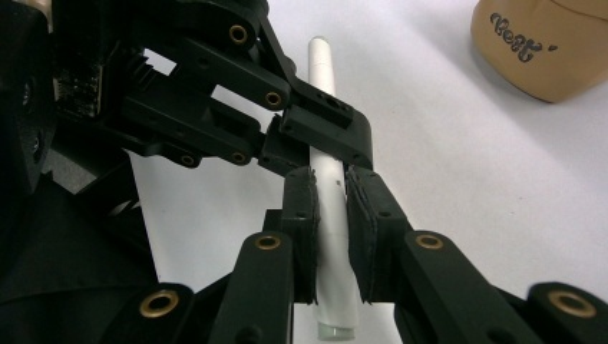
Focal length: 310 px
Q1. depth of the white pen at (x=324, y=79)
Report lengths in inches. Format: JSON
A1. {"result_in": 5.3}

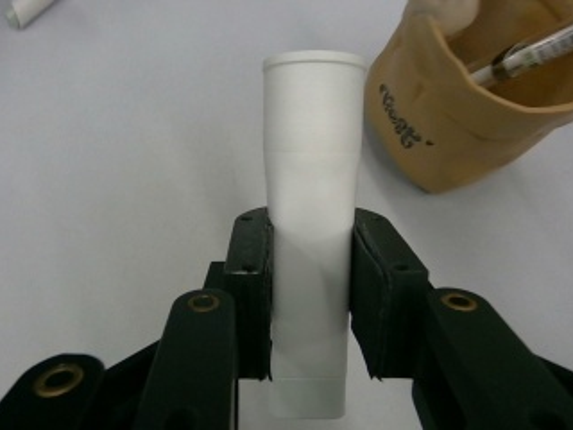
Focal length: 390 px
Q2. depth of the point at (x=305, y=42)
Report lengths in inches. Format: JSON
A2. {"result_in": 9.1}

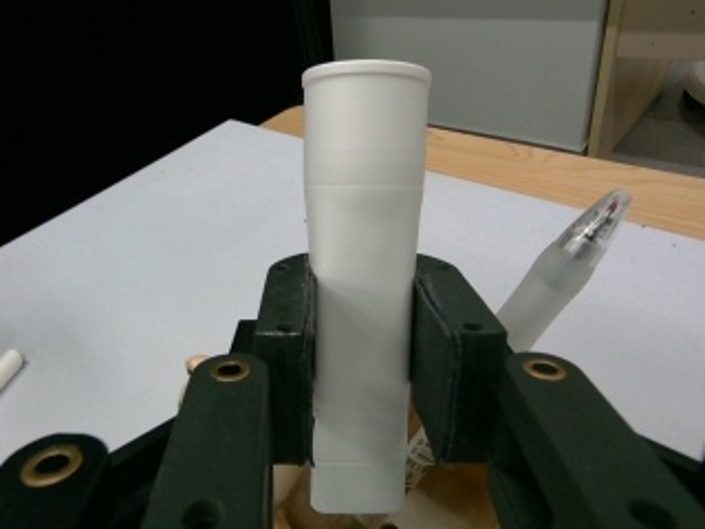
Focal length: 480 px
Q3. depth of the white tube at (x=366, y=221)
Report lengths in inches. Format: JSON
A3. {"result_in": 3.4}

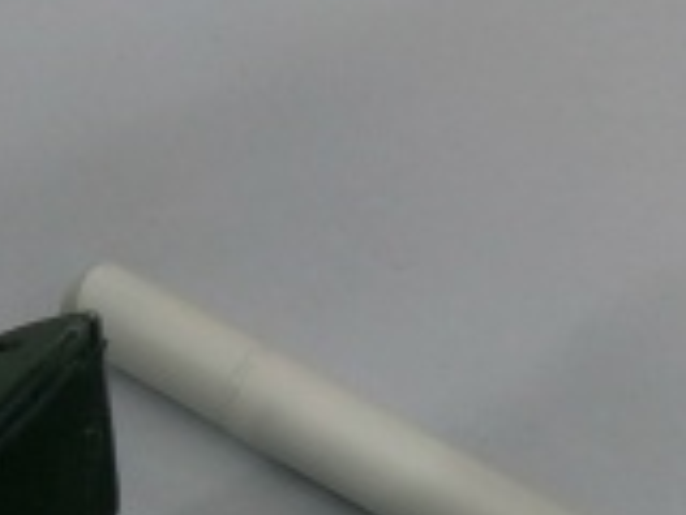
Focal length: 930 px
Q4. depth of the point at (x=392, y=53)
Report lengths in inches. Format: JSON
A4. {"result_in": 6.9}

